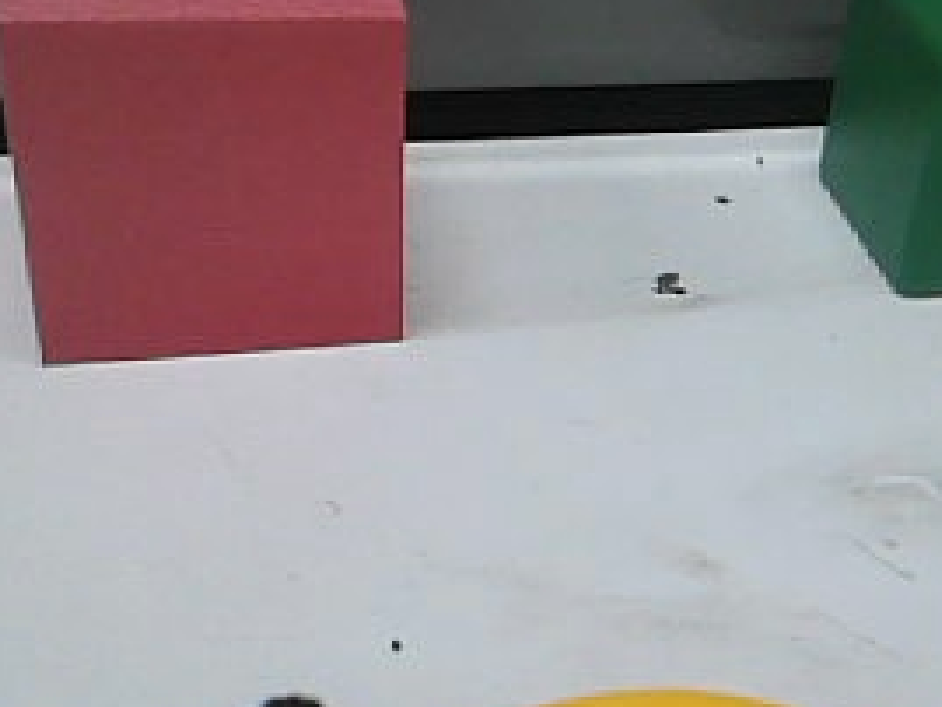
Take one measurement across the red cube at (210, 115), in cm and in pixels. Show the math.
Actual size: about 5.8 cm
Edge pixels: (5, 115), (400, 115)
Apparent size = 400 - 5 = 395 px
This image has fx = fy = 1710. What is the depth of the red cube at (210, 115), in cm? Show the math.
Depth = focal length * actual size / apparent size = 1710 * 5.8 / 395 = 25.1 cm
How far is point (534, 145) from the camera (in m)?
0.357
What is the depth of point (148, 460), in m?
0.264
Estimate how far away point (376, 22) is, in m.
0.258
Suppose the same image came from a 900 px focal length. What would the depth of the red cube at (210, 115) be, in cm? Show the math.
Depth = focal length * actual size / apparent size = 900 * 5.8 / 395 = 13.2 cm
